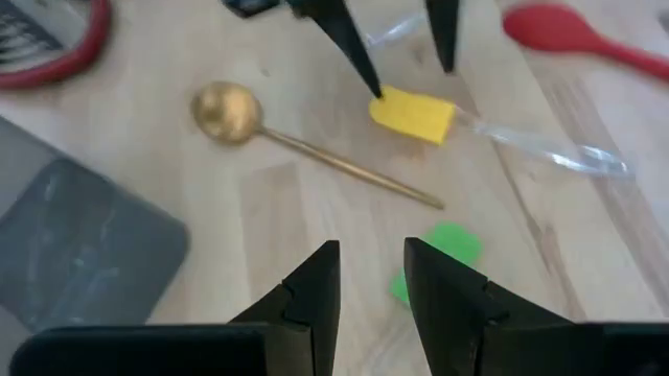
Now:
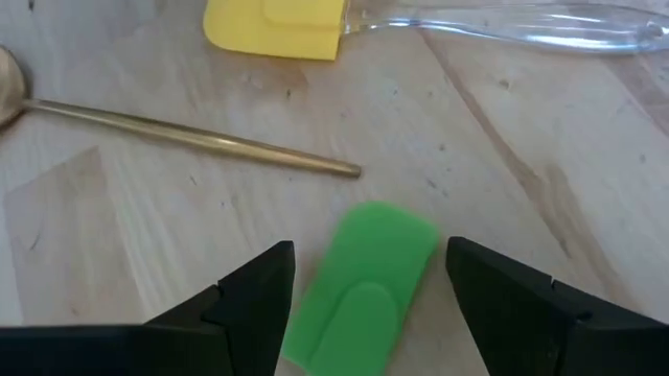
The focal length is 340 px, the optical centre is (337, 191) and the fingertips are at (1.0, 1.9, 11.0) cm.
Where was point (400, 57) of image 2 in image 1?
[476, 149]
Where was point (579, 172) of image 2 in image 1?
[563, 232]
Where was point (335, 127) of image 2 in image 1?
[435, 180]
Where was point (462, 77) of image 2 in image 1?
[509, 167]
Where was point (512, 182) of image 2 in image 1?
[526, 229]
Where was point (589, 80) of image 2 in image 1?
[578, 184]
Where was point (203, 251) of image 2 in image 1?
[351, 233]
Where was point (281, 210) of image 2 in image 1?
[397, 220]
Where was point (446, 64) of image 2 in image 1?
[502, 158]
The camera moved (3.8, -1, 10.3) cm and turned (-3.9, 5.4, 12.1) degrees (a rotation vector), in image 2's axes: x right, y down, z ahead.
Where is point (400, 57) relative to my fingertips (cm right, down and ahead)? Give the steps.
In image 1: (476, 149)
Lens distortion: small
Without the rotation = (476, 149) rotated by (3.9, -5.4, -12.1) degrees = (428, 103)
Parallax in y = 103 - 57 = 46 px
Pixels from centre = 103 - 191 = -88 px
Depth = (focal length * move down - pixels from centre * move ahead) / parallax = (340 * (-1) - (-88) * 10.3) / 46 = (-340 - (-906.4)) / 46 = 566.4 / 46 = 12.3 cm
Right of the camera = (x - centre x) * depth / focal length = (400 - 337) * 12.3 / 340 = 2.3 cm
Down from the camera = (y - centre y) * depth / focal length = (57 - 191) * 12.3 / 340 = -4.8 cm
Offset = (right, down, depth) - fingertips = (2.3, -4.8, 12.3) - (1.0, 1.9, 11.0) = (1.3, -6.7, 1.3) cm
Between the fingers? no
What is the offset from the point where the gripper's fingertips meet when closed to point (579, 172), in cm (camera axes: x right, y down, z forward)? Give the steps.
In image 1: (563, 232)
Lens distortion: small
Without the rotation = (563, 232) rotated by (3.9, -5.4, -12.1) degrees = (520, 165)
Parallax in x = 520 - 579 = -59 px
Pixels from centre = 520 - 337 = 183 px
Depth = (focal length * move right - pixels from centre * move ahead) / parallax = (340 * 3.8 - 183 * 10.3) / (-59) = (1292 - 1884.9) / (-59) = -592.9 / (-59) = 10.0 cm
Right of the camera = (x - centre x) * depth / focal length = (579 - 337) * 10.0 / 340 = 7.1 cm
Down from the camera = (y - centre y) * depth / focal length = (172 - 191) * 10.0 / 340 = -0.6 cm
Offset = (right, down, depth) - fingertips = (7.1, -0.6, 10.0) - (1.0, 1.9, 11.0) = (6.1, -2.5, -1.0) cm
Between the fingers? no
